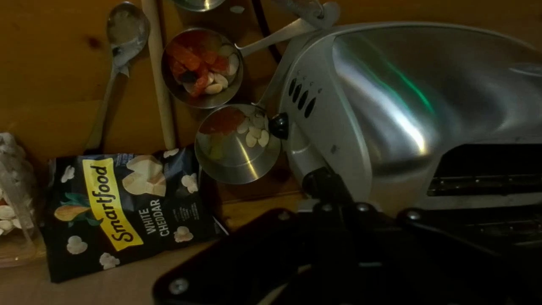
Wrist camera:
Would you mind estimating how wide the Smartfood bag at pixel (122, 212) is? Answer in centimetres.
About 11.3 centimetres.

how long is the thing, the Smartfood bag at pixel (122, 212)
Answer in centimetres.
16.1 centimetres.

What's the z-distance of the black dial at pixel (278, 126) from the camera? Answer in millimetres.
271 millimetres or so.

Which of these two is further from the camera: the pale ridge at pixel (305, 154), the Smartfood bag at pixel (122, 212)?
The farther one is the Smartfood bag.

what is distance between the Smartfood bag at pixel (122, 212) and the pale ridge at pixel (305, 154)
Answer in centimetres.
They're about 18.9 centimetres apart.

